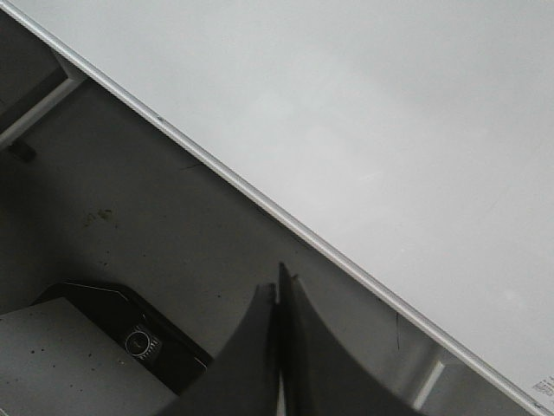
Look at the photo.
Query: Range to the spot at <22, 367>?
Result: In camera coordinates, the spot at <22, 367> has a depth of 0.616 meters.
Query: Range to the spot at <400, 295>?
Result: In camera coordinates, the spot at <400, 295> has a depth of 0.465 meters.
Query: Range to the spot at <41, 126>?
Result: In camera coordinates, the spot at <41, 126> has a depth of 1.304 meters.
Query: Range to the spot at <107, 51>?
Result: In camera coordinates, the spot at <107, 51> has a depth of 0.521 meters.
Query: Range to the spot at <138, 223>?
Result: In camera coordinates, the spot at <138, 223> has a depth of 1.211 meters.
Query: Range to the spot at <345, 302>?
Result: In camera coordinates, the spot at <345, 302> has a depth of 1.169 meters.
